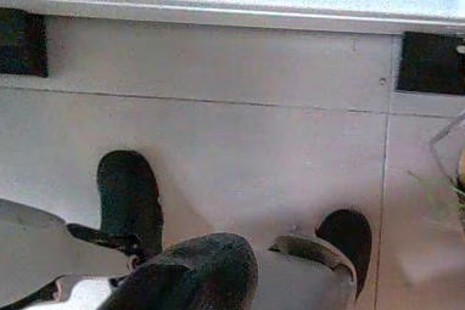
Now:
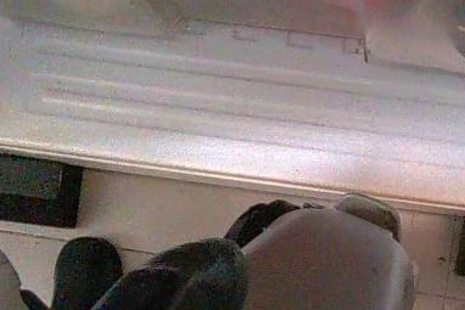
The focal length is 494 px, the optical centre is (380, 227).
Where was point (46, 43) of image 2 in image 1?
out of view
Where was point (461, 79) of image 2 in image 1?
out of view
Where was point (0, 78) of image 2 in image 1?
out of view
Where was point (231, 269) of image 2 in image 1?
on the gripper
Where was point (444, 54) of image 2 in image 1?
out of view
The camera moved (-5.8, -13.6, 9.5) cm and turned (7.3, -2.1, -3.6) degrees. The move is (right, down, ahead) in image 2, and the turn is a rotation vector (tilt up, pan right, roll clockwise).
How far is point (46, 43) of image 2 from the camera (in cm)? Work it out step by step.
Match in image 1: out of view, so can't triangulate
Depth by eye ≈ 46.0 cm
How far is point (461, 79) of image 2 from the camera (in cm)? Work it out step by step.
Match in image 1: out of view, so can't triangulate
Depth by eye ≈ 44.1 cm
